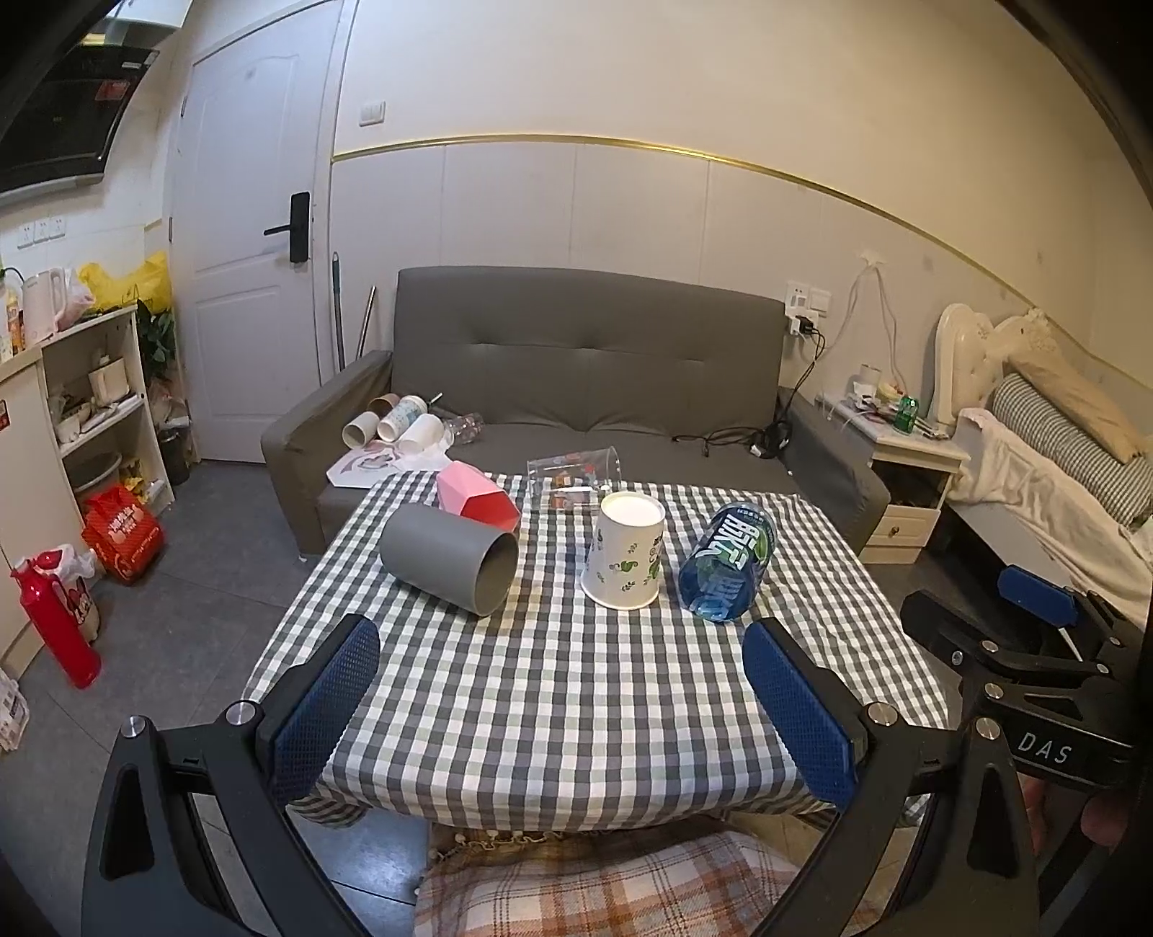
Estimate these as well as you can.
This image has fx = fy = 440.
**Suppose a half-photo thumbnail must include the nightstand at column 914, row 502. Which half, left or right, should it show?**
Right.

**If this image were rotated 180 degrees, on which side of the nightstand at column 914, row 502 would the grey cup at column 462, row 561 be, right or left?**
Right.

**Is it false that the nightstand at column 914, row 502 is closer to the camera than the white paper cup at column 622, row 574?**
Yes.

